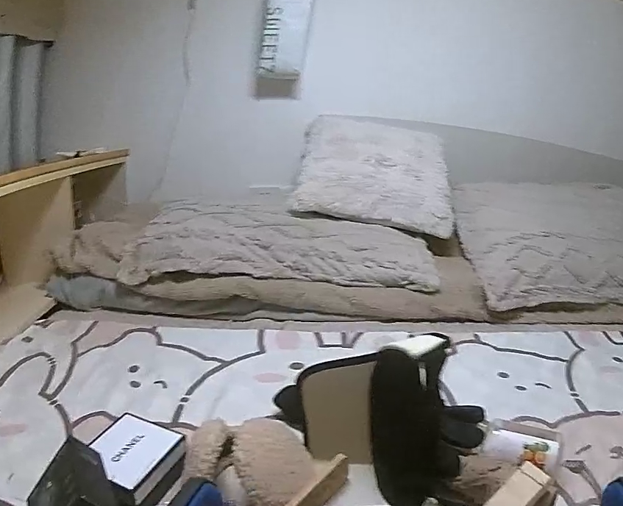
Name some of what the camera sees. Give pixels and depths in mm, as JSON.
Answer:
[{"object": "black-and-white box", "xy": [134, 446], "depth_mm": 446}, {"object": "bunny-print blanket", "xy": [66, 378], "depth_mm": 631}]

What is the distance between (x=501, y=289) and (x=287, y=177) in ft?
2.217

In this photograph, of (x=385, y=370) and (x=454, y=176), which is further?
(x=454, y=176)

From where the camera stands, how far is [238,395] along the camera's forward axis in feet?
2.061

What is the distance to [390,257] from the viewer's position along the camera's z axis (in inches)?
37.16

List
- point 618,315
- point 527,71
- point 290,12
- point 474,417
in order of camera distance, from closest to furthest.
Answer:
point 474,417 < point 618,315 < point 290,12 < point 527,71

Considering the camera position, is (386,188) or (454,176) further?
(454,176)

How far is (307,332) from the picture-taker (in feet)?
2.721

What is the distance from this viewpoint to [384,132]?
1141mm

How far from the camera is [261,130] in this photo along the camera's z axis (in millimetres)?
1255

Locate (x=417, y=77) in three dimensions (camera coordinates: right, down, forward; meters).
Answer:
(0.273, -0.511, 1.204)

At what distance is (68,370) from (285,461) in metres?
0.454

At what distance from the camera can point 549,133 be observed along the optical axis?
123.1cm

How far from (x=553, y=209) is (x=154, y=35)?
1.217 meters

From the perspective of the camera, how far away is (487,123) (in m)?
1.233

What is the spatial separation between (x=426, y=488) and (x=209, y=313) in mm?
588

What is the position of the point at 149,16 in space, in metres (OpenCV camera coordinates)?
(-0.507, -0.718, 1.161)

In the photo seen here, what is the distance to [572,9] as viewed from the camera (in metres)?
1.111
